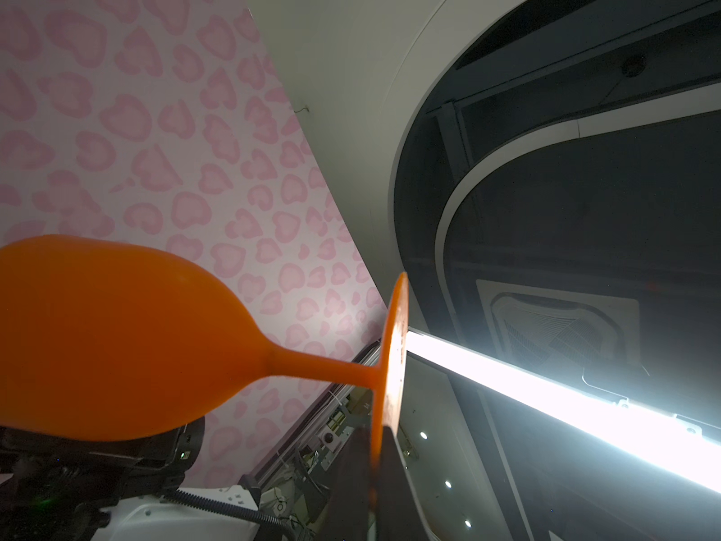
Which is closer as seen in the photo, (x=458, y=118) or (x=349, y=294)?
(x=349, y=294)

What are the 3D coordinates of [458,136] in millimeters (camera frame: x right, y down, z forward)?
(716, -906, 2171)

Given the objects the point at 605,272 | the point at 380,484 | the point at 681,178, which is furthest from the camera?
the point at 605,272

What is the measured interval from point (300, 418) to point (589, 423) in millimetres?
636

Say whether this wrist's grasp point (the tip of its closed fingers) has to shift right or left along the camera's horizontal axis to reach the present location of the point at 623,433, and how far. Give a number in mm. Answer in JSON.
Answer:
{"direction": "right", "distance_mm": 420}

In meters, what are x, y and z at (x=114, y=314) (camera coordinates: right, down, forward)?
(-0.073, 0.012, 0.093)

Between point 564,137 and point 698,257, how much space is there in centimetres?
89.0

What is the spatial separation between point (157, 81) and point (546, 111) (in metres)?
1.976

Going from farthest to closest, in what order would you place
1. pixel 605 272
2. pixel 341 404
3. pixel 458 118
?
pixel 458 118
pixel 605 272
pixel 341 404

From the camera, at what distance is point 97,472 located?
264mm

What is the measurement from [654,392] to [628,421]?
0.063 meters

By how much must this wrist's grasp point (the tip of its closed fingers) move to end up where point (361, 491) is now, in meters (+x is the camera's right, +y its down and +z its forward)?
(-0.002, -0.005, -0.027)

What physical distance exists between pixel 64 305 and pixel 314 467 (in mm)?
812

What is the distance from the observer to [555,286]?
187.0cm

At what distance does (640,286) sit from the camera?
157.4cm

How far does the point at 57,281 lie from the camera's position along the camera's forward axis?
93 millimetres

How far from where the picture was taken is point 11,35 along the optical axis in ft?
1.487

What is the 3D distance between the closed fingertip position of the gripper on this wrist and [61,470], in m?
0.277

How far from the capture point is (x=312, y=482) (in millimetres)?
684

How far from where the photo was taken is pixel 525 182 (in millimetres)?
1860

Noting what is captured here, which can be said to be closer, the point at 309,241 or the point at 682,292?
the point at 309,241

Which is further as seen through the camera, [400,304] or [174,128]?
[174,128]

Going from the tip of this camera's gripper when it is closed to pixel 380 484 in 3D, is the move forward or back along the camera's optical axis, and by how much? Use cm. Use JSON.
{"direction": "back", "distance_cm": 2.5}

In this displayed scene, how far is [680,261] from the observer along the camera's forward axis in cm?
147.8

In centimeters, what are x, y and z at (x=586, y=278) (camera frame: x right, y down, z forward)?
(134.2, 4.4, 174.7)

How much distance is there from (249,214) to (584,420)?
0.750 m

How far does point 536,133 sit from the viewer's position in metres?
1.408
